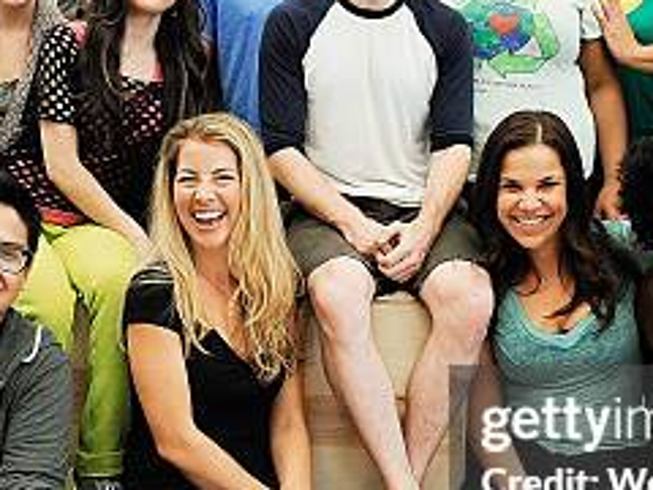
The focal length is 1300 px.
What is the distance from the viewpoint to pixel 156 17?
2898 millimetres

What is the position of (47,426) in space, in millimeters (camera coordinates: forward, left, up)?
(2205, 478, -310)

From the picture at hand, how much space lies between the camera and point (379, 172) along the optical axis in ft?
9.06

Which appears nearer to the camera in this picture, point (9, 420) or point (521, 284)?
point (9, 420)

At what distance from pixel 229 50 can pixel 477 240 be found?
2.64 ft

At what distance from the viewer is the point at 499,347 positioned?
8.63ft

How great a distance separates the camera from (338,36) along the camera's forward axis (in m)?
2.72

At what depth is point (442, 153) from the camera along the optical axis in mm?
2745

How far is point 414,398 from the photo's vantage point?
2.63m

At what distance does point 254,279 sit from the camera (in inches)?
97.5

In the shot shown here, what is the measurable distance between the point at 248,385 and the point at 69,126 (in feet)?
2.49

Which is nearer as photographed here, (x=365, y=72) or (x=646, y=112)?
(x=365, y=72)

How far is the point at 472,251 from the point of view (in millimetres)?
2702

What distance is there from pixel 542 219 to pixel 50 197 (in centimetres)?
109

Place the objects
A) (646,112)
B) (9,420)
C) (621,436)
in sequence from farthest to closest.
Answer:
(646,112), (621,436), (9,420)

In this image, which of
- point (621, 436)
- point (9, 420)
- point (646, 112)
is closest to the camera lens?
point (9, 420)

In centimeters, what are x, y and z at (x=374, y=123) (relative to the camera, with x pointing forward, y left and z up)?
(274, -10, 26)

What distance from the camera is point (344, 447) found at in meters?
2.65

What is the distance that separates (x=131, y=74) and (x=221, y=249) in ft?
1.85

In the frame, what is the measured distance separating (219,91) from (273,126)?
0.36 meters

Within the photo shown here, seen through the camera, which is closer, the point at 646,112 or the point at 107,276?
the point at 107,276

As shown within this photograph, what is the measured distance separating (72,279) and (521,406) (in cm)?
97

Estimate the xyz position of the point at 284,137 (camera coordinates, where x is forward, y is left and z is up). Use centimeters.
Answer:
(273, 9, 23)
